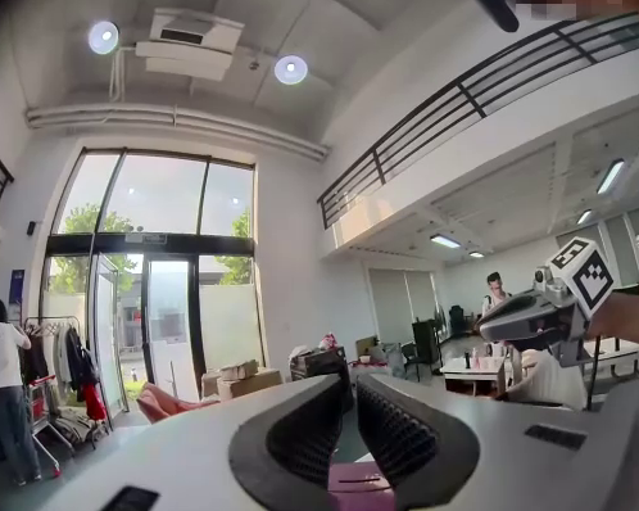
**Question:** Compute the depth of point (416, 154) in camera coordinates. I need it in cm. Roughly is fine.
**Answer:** approximately 230 cm

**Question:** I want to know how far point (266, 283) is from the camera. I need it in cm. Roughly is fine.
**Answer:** approximately 307 cm

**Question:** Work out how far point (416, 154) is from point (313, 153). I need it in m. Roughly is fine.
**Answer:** approximately 2.56 m

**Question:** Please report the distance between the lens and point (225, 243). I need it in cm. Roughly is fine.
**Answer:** approximately 314 cm

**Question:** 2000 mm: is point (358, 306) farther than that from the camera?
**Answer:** yes

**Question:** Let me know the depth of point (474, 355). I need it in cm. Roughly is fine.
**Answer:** approximately 136 cm

